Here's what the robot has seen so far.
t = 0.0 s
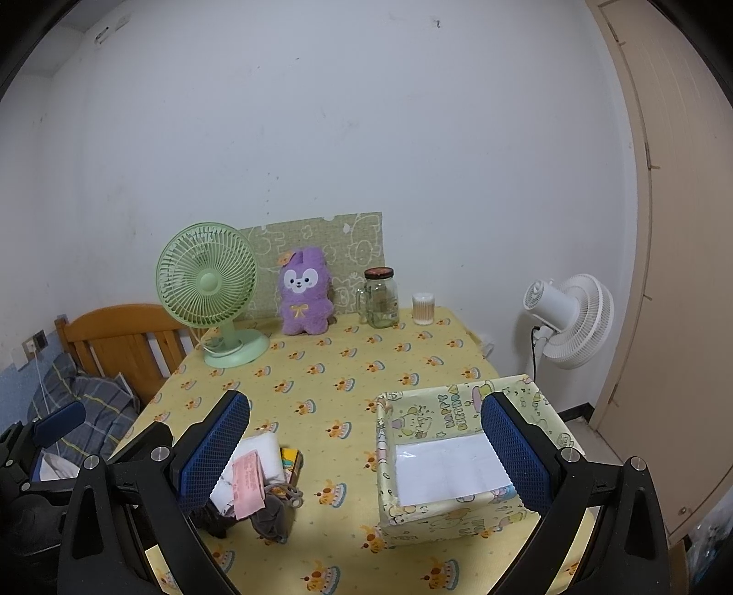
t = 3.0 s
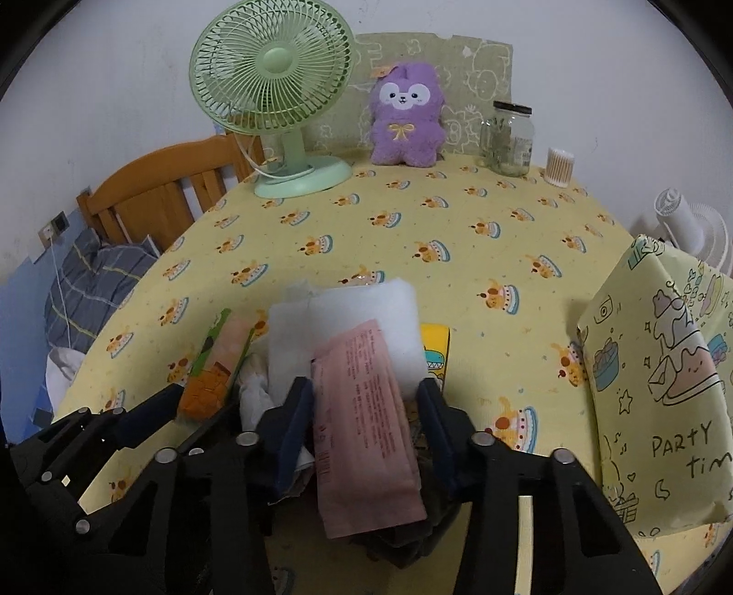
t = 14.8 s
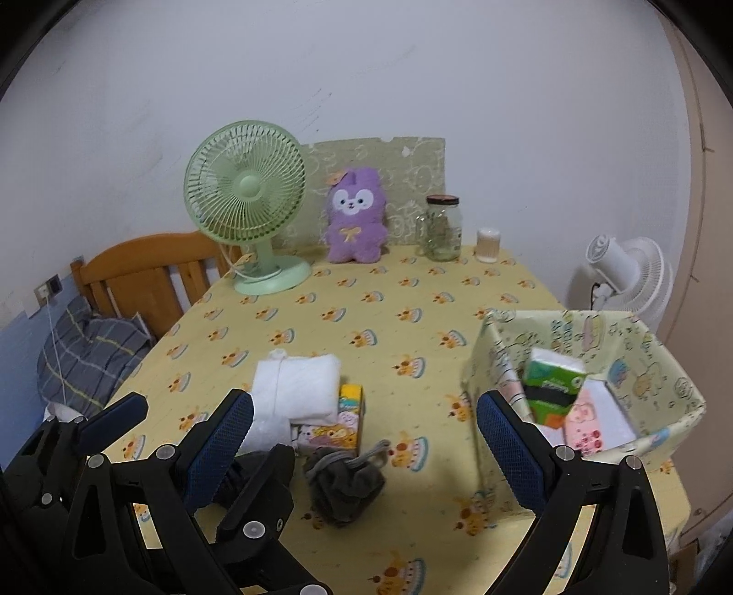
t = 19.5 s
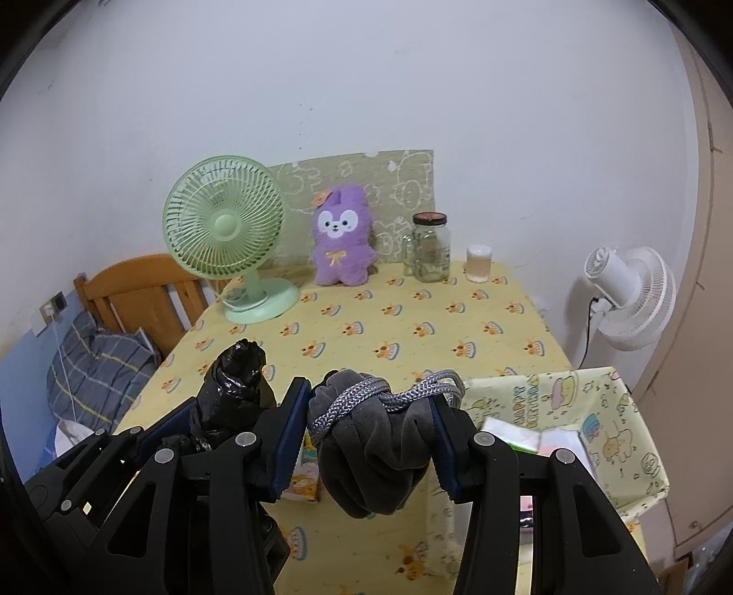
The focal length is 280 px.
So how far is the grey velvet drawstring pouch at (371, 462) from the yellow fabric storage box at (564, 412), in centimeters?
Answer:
about 25 cm
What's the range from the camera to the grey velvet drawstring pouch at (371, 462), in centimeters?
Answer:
about 9 cm
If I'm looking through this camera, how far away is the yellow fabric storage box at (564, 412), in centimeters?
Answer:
about 22 cm
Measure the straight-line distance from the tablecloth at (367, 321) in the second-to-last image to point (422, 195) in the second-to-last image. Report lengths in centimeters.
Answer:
about 40 cm
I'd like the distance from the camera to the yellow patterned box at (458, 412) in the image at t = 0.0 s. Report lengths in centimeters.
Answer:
about 32 cm
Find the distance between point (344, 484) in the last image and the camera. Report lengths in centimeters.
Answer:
about 9 cm
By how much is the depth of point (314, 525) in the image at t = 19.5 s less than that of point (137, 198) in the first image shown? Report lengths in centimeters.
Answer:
41 cm
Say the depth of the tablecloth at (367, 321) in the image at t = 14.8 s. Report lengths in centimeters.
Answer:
about 41 cm
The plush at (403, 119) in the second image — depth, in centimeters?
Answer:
about 39 cm
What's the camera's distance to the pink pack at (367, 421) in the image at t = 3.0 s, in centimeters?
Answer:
about 10 cm
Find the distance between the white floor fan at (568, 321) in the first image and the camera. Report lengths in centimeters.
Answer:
about 63 cm
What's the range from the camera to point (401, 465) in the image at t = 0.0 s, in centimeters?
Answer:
about 31 cm
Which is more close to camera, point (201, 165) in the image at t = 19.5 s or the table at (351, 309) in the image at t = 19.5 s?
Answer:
point (201, 165) in the image at t = 19.5 s
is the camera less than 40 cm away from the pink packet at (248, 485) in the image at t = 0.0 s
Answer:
yes
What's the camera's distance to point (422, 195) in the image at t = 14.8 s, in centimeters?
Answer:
about 63 cm
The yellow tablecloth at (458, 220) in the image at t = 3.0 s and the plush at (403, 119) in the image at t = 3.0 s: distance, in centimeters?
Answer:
about 24 cm
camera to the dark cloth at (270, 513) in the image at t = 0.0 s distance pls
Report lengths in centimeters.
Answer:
about 22 cm
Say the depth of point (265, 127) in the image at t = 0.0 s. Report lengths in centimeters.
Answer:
about 60 cm
